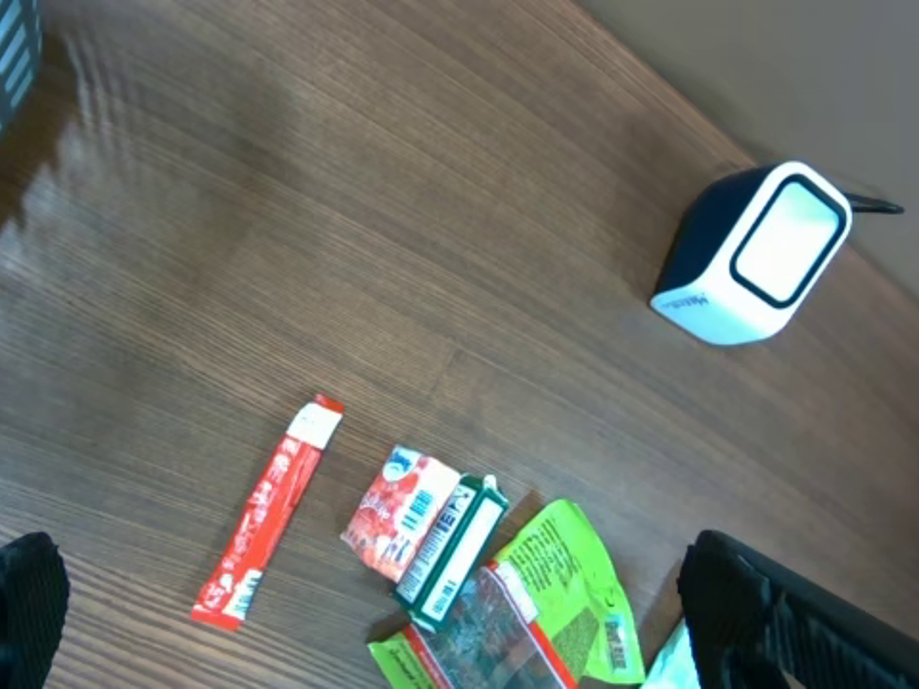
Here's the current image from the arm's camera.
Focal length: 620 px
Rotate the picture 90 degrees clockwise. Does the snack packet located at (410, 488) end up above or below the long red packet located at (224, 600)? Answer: Below.
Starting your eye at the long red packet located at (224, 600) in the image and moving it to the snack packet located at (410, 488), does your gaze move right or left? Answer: Right.
